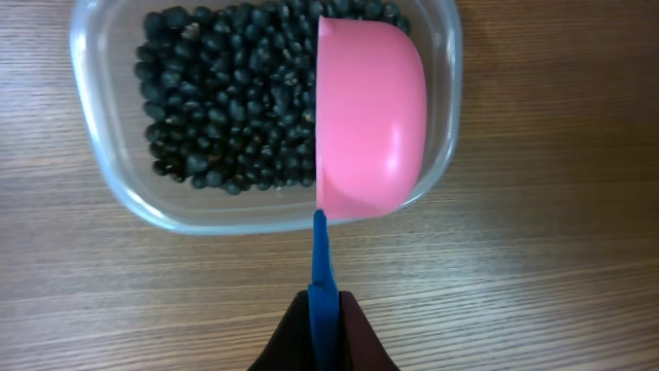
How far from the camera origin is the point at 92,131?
13.3cm

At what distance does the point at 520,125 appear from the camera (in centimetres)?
24.3

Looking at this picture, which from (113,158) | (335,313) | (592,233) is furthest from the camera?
(592,233)

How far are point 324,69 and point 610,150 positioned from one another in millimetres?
270

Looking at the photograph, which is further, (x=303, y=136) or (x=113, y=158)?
(x=303, y=136)

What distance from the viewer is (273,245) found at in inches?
9.41

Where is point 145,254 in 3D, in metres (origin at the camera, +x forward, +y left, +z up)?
(0.226, 0.123, -0.047)

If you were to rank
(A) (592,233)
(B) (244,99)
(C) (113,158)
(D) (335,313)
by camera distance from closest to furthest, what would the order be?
1. (D) (335,313)
2. (C) (113,158)
3. (B) (244,99)
4. (A) (592,233)

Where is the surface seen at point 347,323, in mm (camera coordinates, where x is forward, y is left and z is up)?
(72, -5, -30)

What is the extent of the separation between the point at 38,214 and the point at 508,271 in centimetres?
34.6

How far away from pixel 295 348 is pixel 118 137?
12.5 centimetres

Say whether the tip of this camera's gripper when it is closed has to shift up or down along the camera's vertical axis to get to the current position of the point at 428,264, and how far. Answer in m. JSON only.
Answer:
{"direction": "down", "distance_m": 0.028}

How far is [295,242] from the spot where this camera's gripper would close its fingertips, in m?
0.148

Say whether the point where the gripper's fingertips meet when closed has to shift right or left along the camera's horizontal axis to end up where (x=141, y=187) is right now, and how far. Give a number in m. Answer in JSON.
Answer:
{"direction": "left", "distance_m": 0.082}

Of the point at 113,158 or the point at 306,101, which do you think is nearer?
the point at 113,158

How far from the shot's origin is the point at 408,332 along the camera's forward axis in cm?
28.0

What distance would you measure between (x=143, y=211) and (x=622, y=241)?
37.0 centimetres

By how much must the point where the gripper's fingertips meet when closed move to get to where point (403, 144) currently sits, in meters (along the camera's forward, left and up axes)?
(0.020, -0.027, 0.049)

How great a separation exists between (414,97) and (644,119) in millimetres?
261

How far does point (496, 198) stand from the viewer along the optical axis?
257mm

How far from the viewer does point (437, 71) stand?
156 mm

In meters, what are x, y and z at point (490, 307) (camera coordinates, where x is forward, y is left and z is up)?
(0.287, -0.142, -0.106)

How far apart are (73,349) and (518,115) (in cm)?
36.3

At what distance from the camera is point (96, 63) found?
0.426ft

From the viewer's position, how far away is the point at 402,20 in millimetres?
160

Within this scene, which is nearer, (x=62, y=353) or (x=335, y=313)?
(x=335, y=313)

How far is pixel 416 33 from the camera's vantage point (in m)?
0.161
